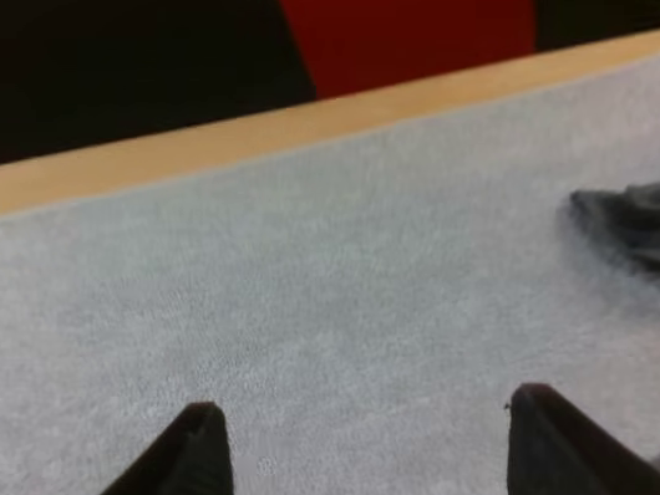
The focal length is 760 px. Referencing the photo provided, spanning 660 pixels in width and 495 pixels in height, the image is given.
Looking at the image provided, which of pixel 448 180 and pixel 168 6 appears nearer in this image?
pixel 448 180

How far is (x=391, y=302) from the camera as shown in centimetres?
40.3

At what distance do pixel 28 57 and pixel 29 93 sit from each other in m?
0.030

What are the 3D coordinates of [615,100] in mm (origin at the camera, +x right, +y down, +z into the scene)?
(202, -104, 542)

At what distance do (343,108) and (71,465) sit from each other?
0.289 metres

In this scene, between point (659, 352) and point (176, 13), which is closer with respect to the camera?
point (659, 352)

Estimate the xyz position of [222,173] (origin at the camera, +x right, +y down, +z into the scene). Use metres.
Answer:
(-0.065, -0.045, 0.459)

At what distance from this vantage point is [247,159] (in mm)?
469

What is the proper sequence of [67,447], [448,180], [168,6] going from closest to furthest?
[67,447], [448,180], [168,6]

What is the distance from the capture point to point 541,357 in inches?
15.22

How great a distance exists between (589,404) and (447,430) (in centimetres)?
7.4

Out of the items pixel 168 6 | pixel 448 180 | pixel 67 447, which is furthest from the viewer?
pixel 168 6

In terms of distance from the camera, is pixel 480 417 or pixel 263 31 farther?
pixel 263 31

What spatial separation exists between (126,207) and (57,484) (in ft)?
0.547

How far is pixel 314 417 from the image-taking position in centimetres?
35.3

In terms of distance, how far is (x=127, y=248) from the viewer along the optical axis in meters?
0.413

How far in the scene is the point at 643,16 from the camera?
92.7 cm

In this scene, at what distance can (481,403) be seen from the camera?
0.366 m

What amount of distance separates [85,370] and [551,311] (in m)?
0.241

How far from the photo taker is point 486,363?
1.252 ft

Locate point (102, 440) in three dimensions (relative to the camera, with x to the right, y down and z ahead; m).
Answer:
(-0.101, 0.086, 0.337)

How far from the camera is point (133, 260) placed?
408 millimetres

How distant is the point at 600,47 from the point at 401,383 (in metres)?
0.356
